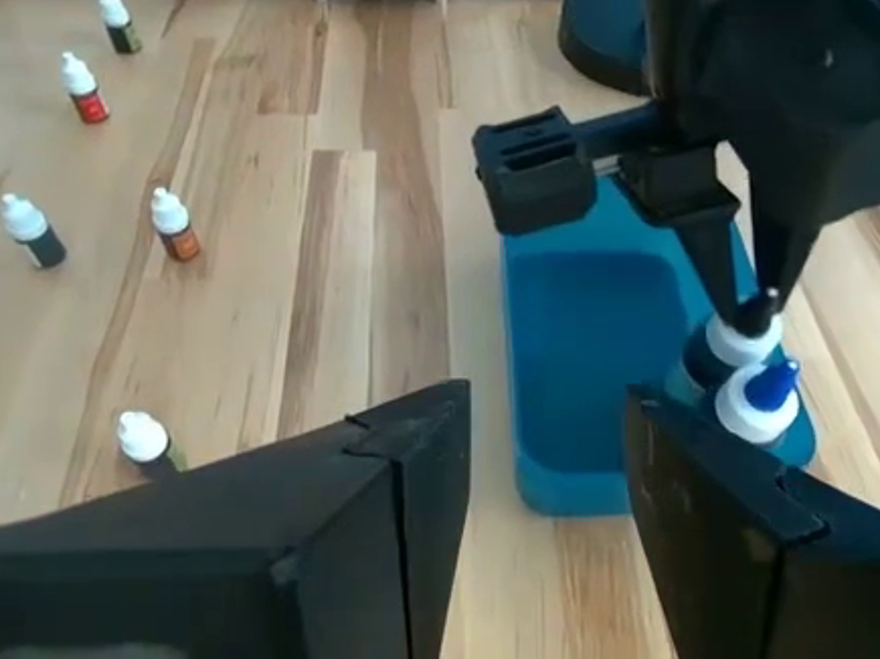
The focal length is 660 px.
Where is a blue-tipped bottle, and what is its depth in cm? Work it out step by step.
Position in the image: (755, 403)
Endpoints: (732, 376), (794, 417)
Size in the image = √((794 − 732)² + (417 − 376)²) = 74 px
Actual size ≈ 2.7 cm
Distance from the camera = focal length × actual size ÷ size in the image = 660 × 2.7 ÷ 74 = 24.1 cm
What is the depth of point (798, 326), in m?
0.391
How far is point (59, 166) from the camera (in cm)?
42.4
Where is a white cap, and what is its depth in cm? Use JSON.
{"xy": [144, 437], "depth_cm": 28.2}
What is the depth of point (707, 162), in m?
0.214
